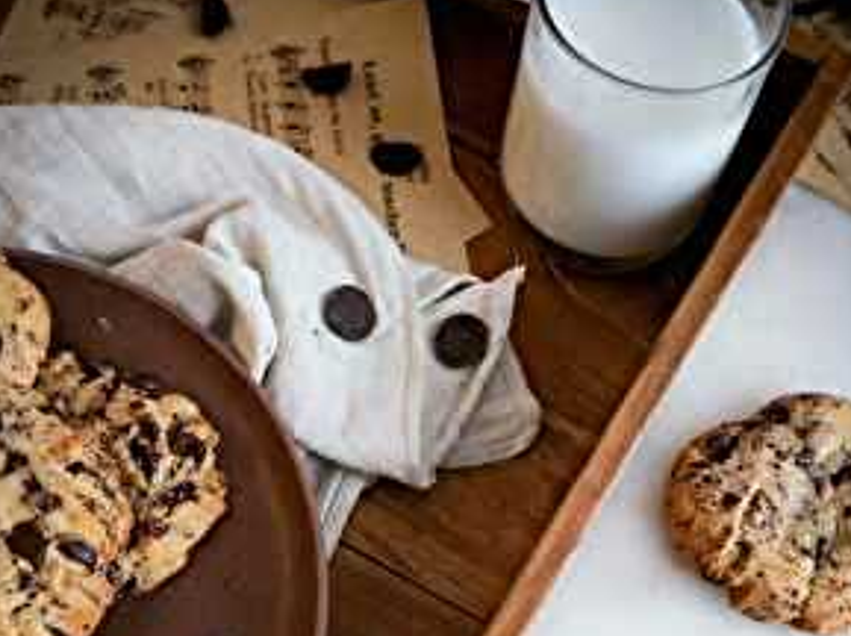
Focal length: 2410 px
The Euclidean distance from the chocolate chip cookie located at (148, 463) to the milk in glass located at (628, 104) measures 20.3 cm.
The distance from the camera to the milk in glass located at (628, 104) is 80.0 cm.
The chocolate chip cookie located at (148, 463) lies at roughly 75.3 cm from the camera.
